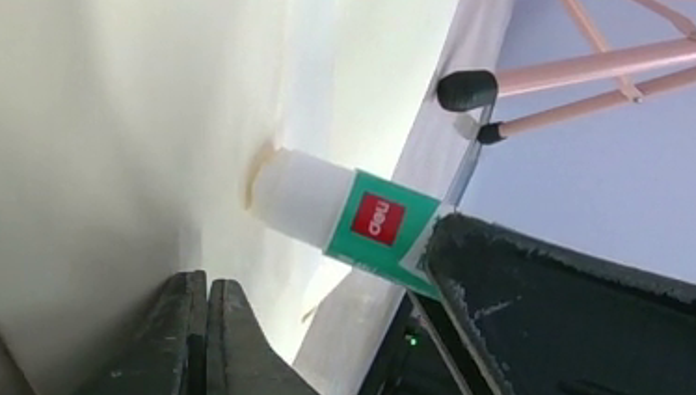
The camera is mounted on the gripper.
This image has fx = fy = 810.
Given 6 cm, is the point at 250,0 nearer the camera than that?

no

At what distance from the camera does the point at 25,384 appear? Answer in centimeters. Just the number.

10.7

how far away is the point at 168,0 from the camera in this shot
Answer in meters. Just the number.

0.108

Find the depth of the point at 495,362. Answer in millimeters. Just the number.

154

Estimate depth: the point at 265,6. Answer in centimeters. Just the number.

14.4

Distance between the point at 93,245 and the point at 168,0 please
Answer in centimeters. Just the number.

3.5

